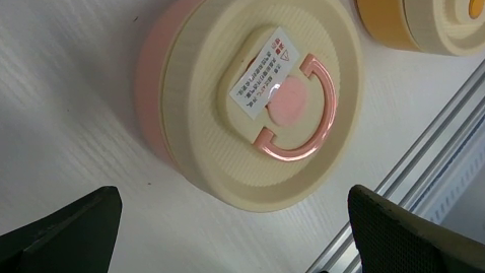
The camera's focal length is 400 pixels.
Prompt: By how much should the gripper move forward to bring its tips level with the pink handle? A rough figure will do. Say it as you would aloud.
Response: eight centimetres

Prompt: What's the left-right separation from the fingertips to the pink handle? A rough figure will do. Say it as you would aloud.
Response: right four centimetres

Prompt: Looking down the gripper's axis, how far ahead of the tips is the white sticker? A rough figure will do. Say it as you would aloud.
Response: seven centimetres

